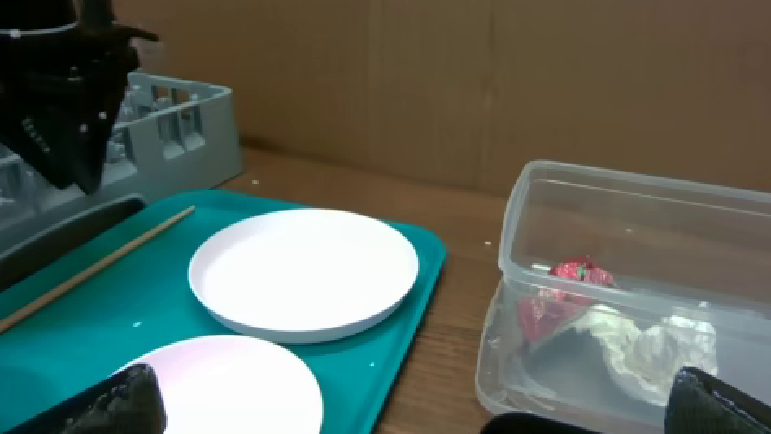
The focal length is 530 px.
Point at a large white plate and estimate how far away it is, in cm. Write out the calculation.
Pixel: (303, 275)
Opposite edges: (189, 276), (417, 276)
Size in pixels = 417 - 189 = 228 px
True size ≈ 18.0 cm
Distance = focal length × true size / size in pixels = 530 × 18.0 / 228 = 41.8 cm
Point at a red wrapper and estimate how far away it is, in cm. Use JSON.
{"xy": [548, 309], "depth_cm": 30.2}
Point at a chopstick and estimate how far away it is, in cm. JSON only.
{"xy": [13, 319], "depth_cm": 37.9}
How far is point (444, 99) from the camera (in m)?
0.62
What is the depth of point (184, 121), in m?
0.57
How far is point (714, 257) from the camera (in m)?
0.42
